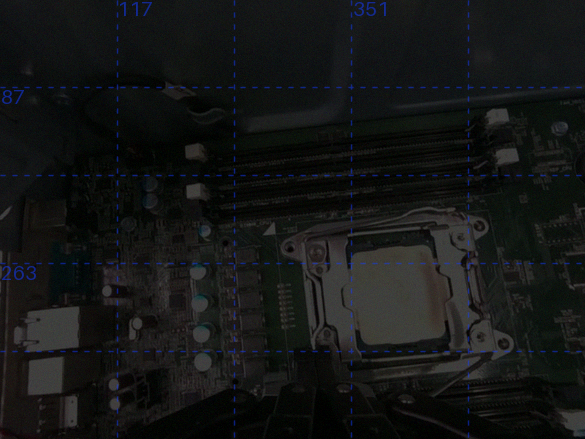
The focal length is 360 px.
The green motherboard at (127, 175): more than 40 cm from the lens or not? nope
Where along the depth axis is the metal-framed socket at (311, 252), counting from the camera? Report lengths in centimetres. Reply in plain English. Around 17.4 cm.
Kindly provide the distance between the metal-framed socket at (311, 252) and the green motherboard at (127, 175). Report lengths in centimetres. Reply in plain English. Around 10.6 cm, point to point.
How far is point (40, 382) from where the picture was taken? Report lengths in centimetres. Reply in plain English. Looks like 14.5 cm.
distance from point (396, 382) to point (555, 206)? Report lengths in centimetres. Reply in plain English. It comes to 11.8 cm.
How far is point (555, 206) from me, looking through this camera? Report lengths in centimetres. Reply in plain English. 17.9 cm or so.
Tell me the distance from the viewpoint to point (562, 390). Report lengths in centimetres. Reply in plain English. It's about 14.7 cm away.
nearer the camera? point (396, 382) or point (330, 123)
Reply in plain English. point (396, 382)
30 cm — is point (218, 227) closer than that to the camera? yep
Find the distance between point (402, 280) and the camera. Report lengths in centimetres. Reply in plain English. 16.7 cm, roughly.
